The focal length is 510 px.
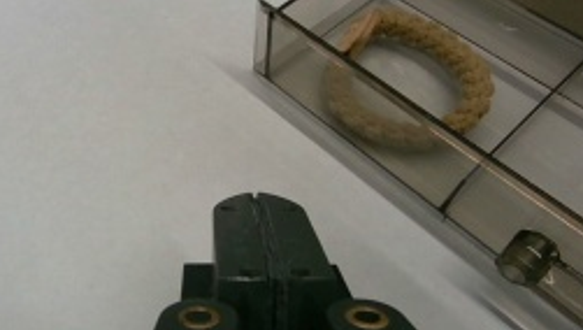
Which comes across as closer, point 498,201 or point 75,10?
point 498,201

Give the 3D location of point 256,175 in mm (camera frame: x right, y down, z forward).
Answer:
(-11, 3, 157)

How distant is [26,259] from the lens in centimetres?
13.2

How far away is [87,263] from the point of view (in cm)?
13.3

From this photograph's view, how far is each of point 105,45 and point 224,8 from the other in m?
0.05

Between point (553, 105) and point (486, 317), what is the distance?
83 millimetres

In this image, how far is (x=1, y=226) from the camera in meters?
0.14

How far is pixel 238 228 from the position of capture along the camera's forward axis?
89 mm

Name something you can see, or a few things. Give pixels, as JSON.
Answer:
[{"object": "clear bar handle", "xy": [577, 296]}, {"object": "rope ring", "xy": [407, 75]}]

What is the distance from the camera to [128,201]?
0.15m

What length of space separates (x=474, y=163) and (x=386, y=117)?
0.088 feet

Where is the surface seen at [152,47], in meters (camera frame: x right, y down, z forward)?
(-0.052, -0.043, 0.184)

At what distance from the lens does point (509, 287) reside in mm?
146

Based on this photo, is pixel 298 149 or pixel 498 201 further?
pixel 298 149

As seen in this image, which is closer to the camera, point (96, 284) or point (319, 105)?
point (96, 284)

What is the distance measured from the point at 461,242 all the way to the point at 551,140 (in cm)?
5.2

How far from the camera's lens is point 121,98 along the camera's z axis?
16.9 cm

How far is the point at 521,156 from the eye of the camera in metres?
0.17
